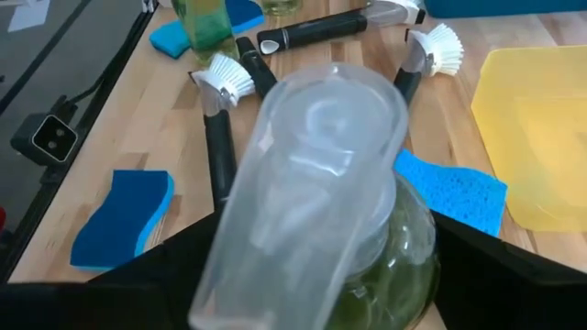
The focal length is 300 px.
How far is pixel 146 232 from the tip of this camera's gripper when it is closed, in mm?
249

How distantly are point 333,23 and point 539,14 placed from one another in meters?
0.316

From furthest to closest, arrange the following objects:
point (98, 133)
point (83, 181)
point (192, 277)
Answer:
point (98, 133) > point (83, 181) > point (192, 277)

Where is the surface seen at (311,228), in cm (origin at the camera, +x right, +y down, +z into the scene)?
(0.3, 1.6, 7.3)

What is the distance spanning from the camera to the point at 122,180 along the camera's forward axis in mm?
318

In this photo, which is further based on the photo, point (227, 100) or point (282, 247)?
point (227, 100)

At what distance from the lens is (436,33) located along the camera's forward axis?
0.380m

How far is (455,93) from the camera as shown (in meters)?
0.374

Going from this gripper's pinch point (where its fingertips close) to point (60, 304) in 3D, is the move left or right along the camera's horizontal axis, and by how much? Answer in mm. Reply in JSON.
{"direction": "left", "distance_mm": 39}

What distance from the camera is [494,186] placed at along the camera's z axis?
28.3 cm

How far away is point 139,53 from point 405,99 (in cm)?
40.8

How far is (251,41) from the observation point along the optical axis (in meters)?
0.460

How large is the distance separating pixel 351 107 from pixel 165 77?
0.420m

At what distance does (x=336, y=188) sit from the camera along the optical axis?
0.247ft

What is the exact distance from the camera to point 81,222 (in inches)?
12.25

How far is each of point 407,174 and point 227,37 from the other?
1.047ft

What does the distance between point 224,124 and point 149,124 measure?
116 mm

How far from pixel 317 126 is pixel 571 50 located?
1.264 feet

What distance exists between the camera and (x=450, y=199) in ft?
0.920

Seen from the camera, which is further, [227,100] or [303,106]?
[227,100]

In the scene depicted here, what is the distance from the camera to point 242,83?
1.207ft

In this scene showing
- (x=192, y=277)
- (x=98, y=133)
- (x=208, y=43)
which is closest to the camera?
(x=192, y=277)

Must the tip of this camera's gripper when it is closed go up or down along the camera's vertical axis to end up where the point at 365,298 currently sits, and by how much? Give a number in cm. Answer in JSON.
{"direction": "down", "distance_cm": 1.8}

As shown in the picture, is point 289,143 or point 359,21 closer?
point 289,143

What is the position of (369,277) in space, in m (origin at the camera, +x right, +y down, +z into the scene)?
(0.019, 0.031, 0.081)

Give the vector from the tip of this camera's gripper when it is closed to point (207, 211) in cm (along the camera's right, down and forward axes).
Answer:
(-10.6, 2.9, 19.9)

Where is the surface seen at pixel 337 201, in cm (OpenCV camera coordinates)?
(0.9, 0.9, 7.4)
